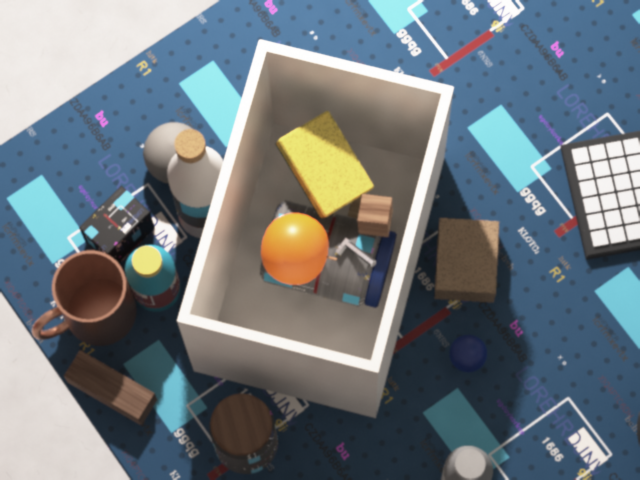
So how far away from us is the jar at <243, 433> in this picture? 209 cm.
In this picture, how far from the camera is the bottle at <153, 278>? That's 216 cm.
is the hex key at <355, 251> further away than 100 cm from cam Yes.
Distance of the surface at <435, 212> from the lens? Its depth is about 227 cm.
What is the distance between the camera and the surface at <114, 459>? Its depth is about 310 cm.
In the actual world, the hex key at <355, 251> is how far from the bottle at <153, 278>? My estimate is 21 cm.
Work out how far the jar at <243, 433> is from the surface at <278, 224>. Just about 21 cm.
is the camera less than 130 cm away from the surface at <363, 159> No.
